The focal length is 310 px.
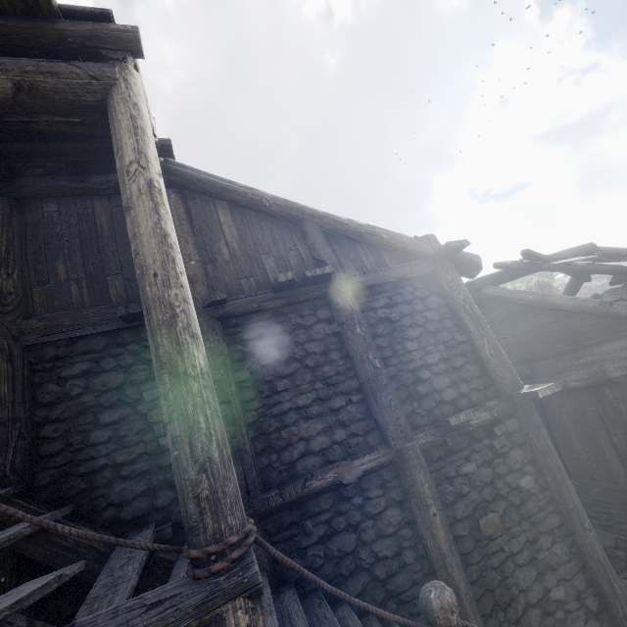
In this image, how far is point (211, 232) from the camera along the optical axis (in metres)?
5.58

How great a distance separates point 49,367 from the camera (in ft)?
14.0

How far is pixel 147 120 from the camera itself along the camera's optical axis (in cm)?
354

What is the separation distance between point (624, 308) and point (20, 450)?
34.2 feet

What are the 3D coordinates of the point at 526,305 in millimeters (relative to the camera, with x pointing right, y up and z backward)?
(5676, 222, -8352)

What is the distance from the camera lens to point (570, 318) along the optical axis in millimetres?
7500

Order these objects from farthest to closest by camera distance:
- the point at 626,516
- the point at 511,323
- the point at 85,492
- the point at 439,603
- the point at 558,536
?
the point at 511,323
the point at 626,516
the point at 558,536
the point at 85,492
the point at 439,603

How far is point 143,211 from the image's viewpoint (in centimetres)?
296

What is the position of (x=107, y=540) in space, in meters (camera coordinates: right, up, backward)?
(-1.41, -1.56, -2.15)

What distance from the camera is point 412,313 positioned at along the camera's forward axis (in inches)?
231

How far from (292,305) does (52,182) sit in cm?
435

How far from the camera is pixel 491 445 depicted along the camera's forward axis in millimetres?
5211

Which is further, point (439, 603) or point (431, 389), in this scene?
point (431, 389)

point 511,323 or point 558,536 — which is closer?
point 558,536

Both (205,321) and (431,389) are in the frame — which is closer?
(205,321)

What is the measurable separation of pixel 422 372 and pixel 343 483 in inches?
86.9

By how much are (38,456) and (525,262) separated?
34.4ft

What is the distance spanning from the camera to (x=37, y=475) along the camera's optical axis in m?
3.81

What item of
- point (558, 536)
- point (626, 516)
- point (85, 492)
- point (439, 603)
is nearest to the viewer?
point (439, 603)

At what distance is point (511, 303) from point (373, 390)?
20.2ft

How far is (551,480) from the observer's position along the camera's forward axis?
5191 millimetres

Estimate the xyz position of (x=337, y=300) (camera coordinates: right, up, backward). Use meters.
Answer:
(0.42, 0.23, -5.49)

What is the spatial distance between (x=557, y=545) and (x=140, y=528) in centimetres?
616
